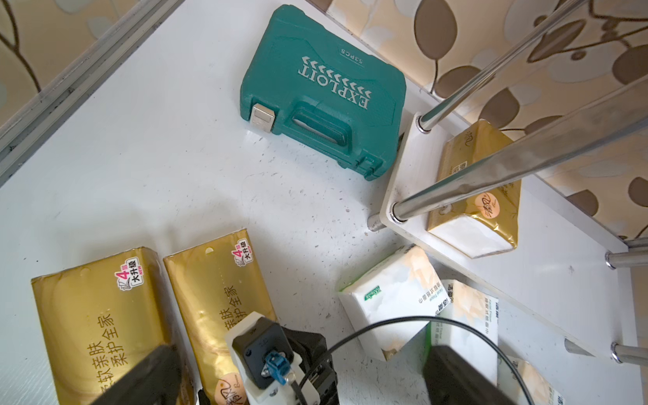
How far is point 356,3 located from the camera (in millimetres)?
516

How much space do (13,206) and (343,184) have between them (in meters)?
0.40

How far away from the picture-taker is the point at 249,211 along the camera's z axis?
350 millimetres

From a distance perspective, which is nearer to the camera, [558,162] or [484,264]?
[558,162]

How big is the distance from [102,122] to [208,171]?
5.39 inches

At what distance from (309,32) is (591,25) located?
42.8 centimetres

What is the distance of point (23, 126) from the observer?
0.31 m

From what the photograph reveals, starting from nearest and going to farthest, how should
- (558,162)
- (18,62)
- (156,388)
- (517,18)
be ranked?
(156,388) < (558,162) < (18,62) < (517,18)

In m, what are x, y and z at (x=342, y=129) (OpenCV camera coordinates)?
(0.025, -0.102, 0.399)

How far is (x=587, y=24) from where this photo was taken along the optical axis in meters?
0.44

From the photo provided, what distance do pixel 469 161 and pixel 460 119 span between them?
0.27 meters

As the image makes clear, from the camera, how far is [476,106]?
600 millimetres

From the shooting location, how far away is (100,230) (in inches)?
10.85

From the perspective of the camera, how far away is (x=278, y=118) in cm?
35.6

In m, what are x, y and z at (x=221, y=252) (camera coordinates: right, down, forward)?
(-0.104, 0.047, 0.253)

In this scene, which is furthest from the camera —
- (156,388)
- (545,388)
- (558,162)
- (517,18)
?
(517,18)

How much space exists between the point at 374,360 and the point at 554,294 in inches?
12.61

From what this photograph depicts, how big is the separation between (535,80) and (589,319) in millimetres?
404

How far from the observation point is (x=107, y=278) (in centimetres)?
20.9

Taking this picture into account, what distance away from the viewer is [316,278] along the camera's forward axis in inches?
14.25

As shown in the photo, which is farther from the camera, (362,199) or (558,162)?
(362,199)

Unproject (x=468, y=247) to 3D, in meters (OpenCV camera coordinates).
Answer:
(0.197, 0.059, 0.372)

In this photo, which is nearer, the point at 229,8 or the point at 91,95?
the point at 91,95
